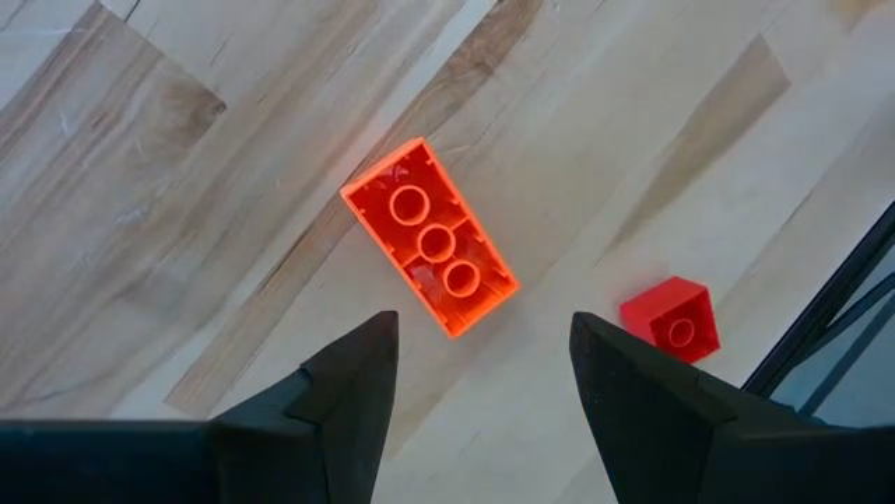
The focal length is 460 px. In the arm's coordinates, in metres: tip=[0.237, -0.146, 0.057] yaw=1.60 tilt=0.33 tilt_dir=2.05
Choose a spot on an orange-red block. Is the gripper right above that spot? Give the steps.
Orange-red block: at (409, 205)
Going straight down, the gripper lands at: (435, 281)
Error right in the picture: about -0.008 m
Error up in the picture: about 0.027 m
Picture right, in the arm's axes = (cos(yaw), sin(yaw)) = (cos(1.60), sin(1.60)) = (-0.029, 1.000)
Picture up, in the arm's axes = (-sin(yaw), cos(yaw)) = (-1.000, -0.029)
Move = error right * picture right + error up * picture up = -0.008 * (-0.029, 1.000) + 0.027 * (-1.000, -0.029) = (-0.027, -0.009) m
Target = tip + move = (0.237, -0.146) + (-0.027, -0.009) = (0.210, -0.155) m
Distance to move = sqrt((-0.027)^2 + (-0.009)^2) = 0.028 m
Lined up (within 0.02 m)? 0.028 >= 0.02, so no
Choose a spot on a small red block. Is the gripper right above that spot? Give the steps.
Small red block: at (666, 315)
Going straight down, the gripper lands at: (435, 281)
Error right in the picture: about 0.101 m
Error up in the picture: about -0.023 m
Picture right, in the arm's axes = (cos(yaw), sin(yaw)) = (cos(1.60), sin(1.60)) = (-0.029, 1.000)
Picture up, in the arm's axes = (-sin(yaw), cos(yaw)) = (-1.000, -0.029)
Move = error right * picture right + error up * picture up = 0.101 * (-0.029, 1.000) + (-0.023) * (-1.000, -0.029) = (0.020, 0.102) m
Target = tip + move = (0.237, -0.146) + (0.020, 0.102) = (0.257, -0.044) m
Distance to move = sqrt(0.020^2 + 0.102^2) = 0.104 m
Lined up (within 0.02 m)? 0.104 >= 0.02, so no
